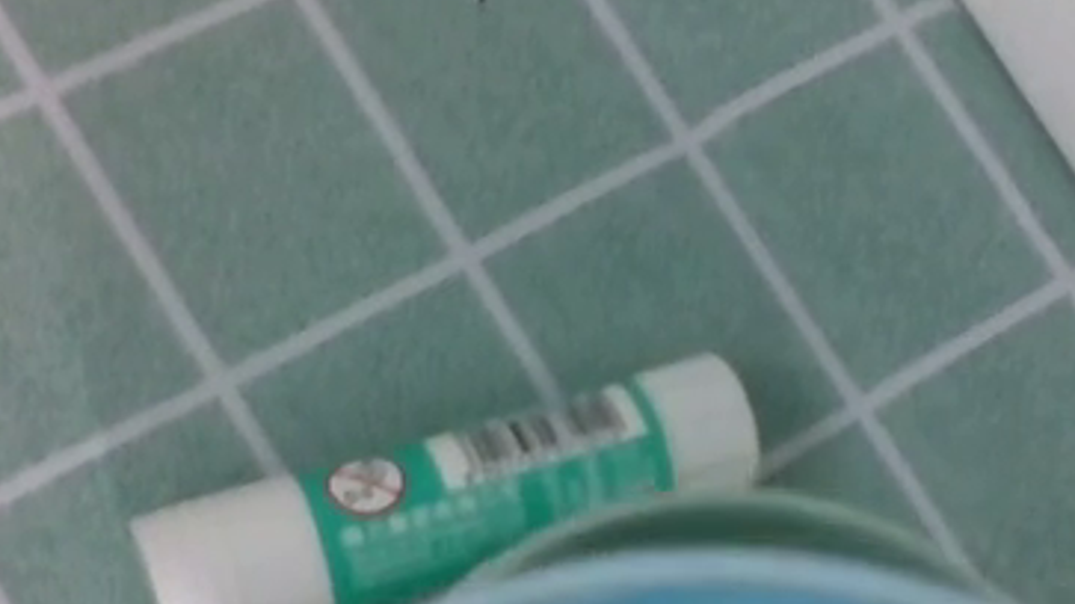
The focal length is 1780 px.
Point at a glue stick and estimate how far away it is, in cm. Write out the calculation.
Position in the image: (259, 564)
Edges: (154, 594), (751, 420)
Size in pixels = √((751 − 154)² + (594 − 420)²) = 622 px
Physical size ≈ 8.6 cm
Distance from the camera = focal length × physical size / size in pixels = 1780 × 8.6 / 622 = 24.6 cm
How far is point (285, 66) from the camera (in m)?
0.267
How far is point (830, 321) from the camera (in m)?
0.276
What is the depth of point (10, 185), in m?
0.254
